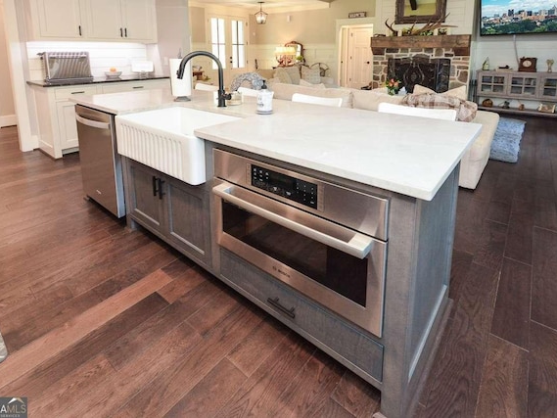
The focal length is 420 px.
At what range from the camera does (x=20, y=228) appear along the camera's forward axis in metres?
3.00

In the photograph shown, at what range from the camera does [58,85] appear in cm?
476

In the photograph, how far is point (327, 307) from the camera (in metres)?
1.57

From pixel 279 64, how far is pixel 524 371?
1070cm

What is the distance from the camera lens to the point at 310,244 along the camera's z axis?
61.1 inches

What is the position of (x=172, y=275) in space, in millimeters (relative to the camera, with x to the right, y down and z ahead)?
(-604, 381, 2398)

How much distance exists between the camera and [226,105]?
2593mm

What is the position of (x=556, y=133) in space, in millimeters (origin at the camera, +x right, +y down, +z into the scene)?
(4269, -1157, 6446)

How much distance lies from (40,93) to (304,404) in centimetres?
494

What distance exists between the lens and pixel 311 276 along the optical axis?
1.60 meters

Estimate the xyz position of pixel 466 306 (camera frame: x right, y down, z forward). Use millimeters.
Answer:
(949, 494, 2118)

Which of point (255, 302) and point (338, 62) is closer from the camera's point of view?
point (255, 302)

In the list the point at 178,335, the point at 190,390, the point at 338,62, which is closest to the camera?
the point at 190,390

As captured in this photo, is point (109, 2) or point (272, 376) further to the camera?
point (109, 2)

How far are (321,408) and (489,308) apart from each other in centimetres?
109

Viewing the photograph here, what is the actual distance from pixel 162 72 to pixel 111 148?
3.94 meters

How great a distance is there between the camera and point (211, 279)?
2351 millimetres

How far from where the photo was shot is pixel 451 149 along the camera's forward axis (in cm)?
156

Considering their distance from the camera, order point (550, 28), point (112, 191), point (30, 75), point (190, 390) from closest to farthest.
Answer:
point (190, 390) < point (112, 191) < point (30, 75) < point (550, 28)

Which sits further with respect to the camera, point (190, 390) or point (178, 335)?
point (178, 335)

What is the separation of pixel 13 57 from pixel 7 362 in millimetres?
4433

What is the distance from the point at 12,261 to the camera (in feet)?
8.34

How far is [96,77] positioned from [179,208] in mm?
4200
